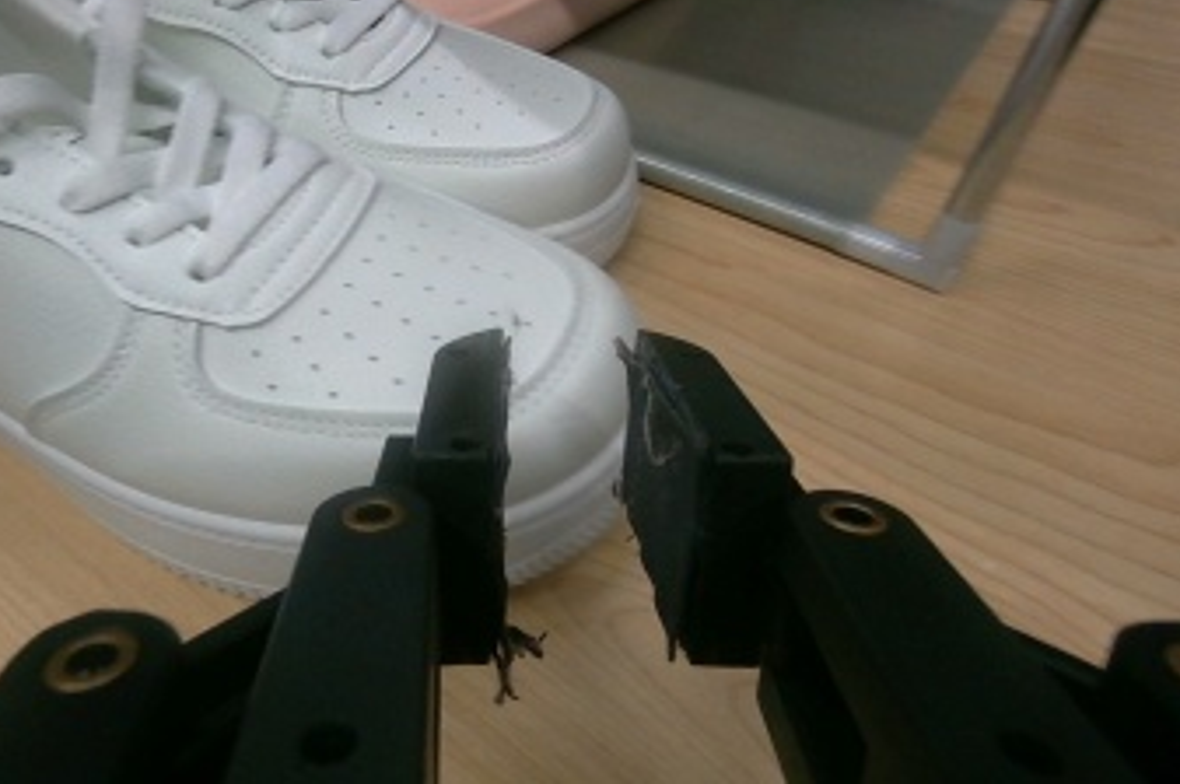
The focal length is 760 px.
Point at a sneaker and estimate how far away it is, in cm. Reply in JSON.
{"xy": [99, 264], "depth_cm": 15.4}
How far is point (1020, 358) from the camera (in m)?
0.222
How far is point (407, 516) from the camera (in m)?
0.071
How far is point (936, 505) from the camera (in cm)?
19.0
